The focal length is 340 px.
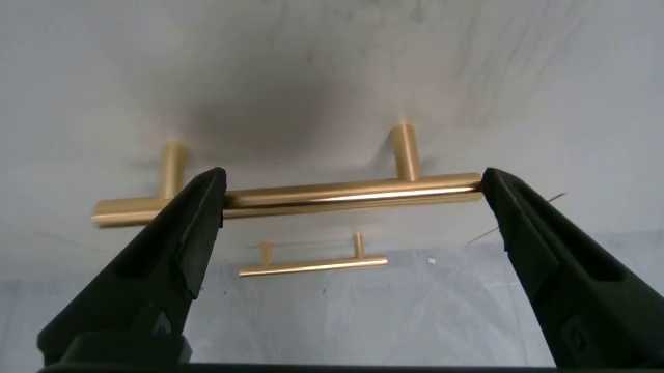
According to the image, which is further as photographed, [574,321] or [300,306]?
[300,306]

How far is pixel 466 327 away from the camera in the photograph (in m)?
0.497

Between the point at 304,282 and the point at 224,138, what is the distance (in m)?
0.401

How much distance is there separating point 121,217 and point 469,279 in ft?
1.665

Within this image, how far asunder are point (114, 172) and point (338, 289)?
0.395 metres

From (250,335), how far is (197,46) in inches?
18.59

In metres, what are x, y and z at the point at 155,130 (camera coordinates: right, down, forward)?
(-0.076, -0.024, 0.145)

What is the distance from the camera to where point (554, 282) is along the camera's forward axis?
8.9 cm

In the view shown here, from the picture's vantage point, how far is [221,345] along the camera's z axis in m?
0.482

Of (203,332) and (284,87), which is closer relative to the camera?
(284,87)

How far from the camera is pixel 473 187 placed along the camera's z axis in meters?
0.134

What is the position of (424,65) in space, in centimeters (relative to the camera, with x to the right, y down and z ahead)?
(3.3, -4.2, 11.9)

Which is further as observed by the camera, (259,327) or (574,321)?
(259,327)

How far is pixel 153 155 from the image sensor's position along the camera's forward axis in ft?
0.541

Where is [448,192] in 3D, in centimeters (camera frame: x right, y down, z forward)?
(4.8, 0.3, 13.7)

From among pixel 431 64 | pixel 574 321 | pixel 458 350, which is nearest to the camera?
pixel 574 321

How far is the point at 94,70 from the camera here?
11.0 cm

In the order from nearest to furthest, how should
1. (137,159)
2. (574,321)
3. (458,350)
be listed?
(574,321) → (137,159) → (458,350)

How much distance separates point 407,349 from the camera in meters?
0.484

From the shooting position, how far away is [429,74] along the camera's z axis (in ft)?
0.405

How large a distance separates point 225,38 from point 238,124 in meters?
0.048

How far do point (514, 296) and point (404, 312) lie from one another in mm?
172

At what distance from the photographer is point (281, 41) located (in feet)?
0.339
